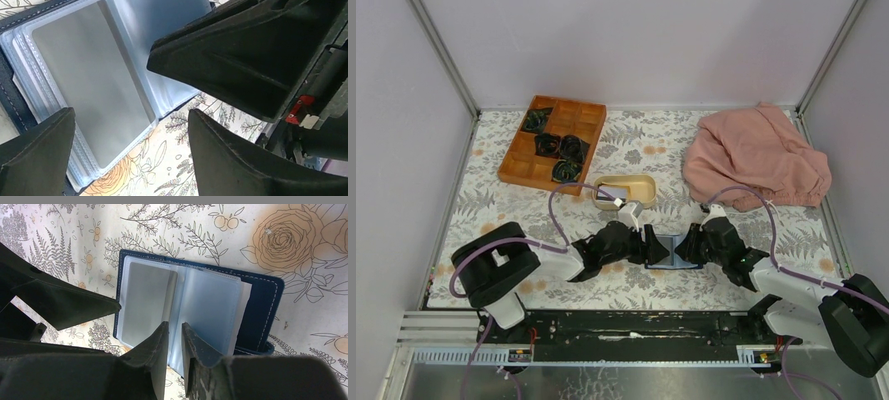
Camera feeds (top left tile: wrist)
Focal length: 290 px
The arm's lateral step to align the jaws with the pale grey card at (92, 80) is 2 cm to the left.
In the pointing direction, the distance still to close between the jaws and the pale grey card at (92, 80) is 2 cm.
